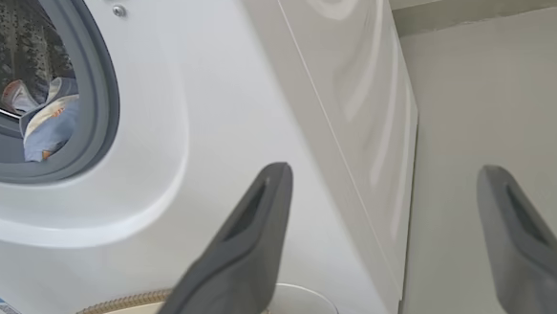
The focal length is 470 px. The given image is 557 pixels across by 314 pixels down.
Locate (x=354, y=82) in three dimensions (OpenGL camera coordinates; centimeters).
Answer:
(7.8, 7.5, -47.8)

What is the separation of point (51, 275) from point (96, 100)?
287 mm

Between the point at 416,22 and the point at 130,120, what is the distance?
2.441 ft

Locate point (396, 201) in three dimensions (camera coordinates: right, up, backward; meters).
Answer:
(0.146, -0.057, -0.581)

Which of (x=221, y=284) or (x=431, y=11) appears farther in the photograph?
(x=431, y=11)

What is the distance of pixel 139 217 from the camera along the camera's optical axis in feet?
1.636

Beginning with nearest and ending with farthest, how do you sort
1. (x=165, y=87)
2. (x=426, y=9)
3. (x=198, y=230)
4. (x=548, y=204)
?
(x=165, y=87) → (x=198, y=230) → (x=548, y=204) → (x=426, y=9)

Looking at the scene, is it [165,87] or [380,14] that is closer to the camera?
[165,87]

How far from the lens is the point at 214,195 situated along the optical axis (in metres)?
0.428

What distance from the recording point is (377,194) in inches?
20.40

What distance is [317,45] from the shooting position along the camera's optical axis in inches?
15.59

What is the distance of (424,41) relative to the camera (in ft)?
3.197

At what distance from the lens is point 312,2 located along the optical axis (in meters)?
0.392

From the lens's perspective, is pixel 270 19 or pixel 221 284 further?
pixel 270 19

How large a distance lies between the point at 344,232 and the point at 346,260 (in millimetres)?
40

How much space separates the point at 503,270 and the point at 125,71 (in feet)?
1.140

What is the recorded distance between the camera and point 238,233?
89mm

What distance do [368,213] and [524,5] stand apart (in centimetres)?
69.7

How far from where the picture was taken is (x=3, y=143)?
0.535 metres

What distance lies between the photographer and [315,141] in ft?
1.235

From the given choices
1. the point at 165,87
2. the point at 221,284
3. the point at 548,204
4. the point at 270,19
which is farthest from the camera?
the point at 548,204

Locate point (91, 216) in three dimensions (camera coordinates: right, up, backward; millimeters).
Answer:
(-186, -59, -532)

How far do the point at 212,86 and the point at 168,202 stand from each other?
149mm
